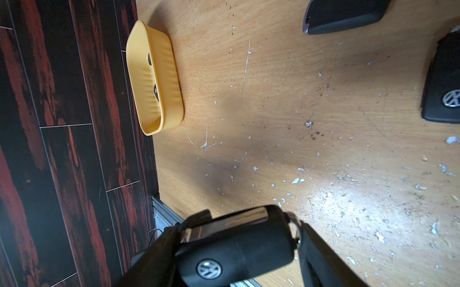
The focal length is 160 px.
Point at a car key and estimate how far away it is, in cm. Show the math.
Pixel: (243, 244)
Edges: (177, 266), (289, 229)
Size in pixels = √((289 - 177)² + (266 - 229)²) = 118 px
Actual size ≈ 5.8 cm
Distance = focal length × actual size / size in pixels = 160 × 5.8 / 118 = 7.9 cm
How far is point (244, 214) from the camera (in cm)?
8.7
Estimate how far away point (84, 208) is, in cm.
53.4
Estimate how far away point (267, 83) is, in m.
0.24
